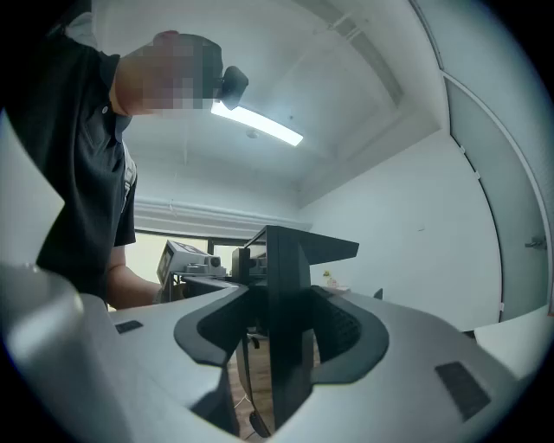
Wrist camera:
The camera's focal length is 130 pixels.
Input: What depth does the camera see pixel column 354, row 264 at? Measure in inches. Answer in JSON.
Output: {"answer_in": 75.5}
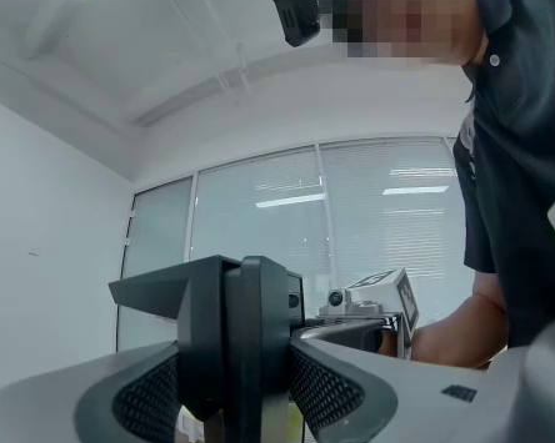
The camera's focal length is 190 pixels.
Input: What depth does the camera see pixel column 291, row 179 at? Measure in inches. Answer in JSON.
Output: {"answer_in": 58.8}
